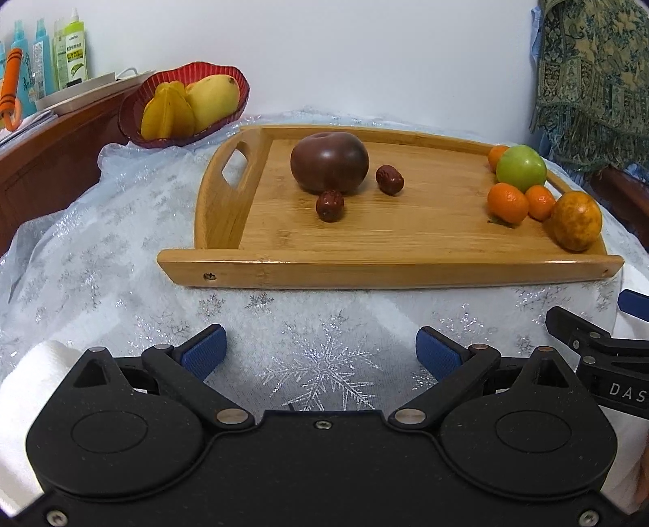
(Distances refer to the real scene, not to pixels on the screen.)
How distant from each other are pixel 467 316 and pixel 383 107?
0.598 m

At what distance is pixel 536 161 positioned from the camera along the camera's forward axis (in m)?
0.247

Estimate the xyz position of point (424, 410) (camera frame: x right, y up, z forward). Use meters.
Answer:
(0.024, -0.036, 0.061)

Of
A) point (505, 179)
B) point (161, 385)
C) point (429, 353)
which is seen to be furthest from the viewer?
point (505, 179)

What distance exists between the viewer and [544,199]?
0.232 meters

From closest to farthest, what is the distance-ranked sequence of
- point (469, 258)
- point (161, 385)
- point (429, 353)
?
1. point (161, 385)
2. point (429, 353)
3. point (469, 258)

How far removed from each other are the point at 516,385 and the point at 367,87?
677 mm

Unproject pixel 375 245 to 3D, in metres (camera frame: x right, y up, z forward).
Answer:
(0.036, 0.007, 0.205)

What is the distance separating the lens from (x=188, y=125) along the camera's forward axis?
363 millimetres

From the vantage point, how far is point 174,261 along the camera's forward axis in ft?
0.522

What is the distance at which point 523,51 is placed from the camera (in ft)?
1.658

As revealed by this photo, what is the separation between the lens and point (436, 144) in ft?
1.201

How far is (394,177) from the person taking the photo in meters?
0.248

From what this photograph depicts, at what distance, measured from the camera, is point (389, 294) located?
0.604ft

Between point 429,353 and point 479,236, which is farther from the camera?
point 479,236

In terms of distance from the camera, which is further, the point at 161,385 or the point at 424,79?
the point at 424,79

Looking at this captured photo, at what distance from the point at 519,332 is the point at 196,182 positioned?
1.013ft

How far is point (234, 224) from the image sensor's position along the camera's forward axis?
0.206 metres

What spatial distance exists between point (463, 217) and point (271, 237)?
16.1cm

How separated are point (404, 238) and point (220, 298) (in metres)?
0.132

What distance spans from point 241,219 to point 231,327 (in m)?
0.085

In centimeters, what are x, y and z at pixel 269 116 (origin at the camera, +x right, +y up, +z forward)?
(-10.3, 26.7, 53.6)
